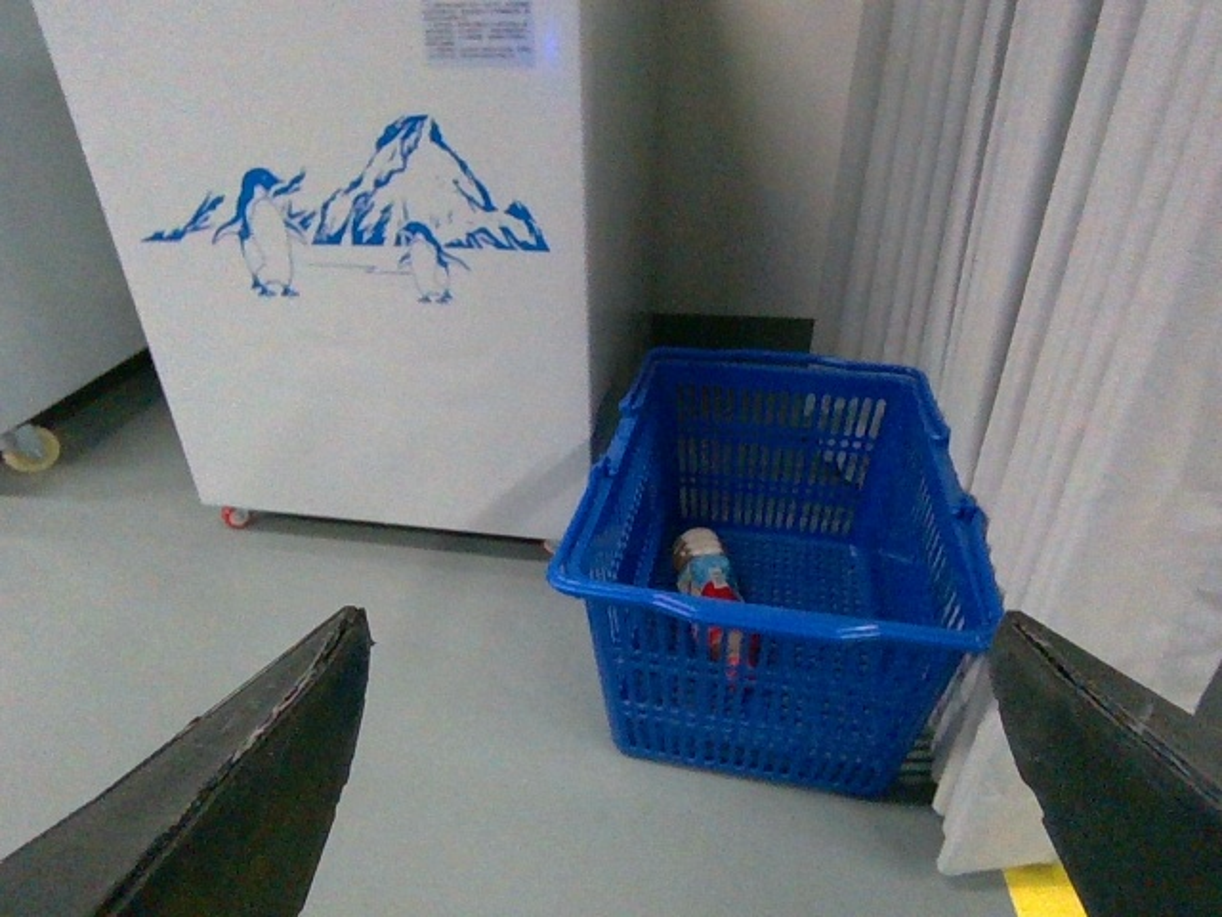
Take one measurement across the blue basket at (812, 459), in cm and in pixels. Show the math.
Physical size ≈ 32.7 cm
Opposite edges: (569, 528), (999, 601)
Apparent size = √((999 - 569)² + (601 - 528)²) = 436 px
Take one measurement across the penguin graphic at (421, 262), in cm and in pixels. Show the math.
Physical size ≈ 6.6 cm
Opposite edges: (399, 240), (449, 290)
Apparent size = √((449 - 399)² + (290 - 240)²) = 71 px
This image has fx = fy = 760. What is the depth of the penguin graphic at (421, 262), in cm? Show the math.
Depth = focal length · physical size / apparent size = 760 · 6.6 / 71 = 70.6 cm
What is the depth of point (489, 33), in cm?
62.8
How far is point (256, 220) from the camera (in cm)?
74.3
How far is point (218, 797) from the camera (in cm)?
6.8
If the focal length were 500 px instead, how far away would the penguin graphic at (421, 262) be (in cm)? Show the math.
Depth = focal length · physical size / apparent size = 500 · 6.6 / 71 = 46.5 cm
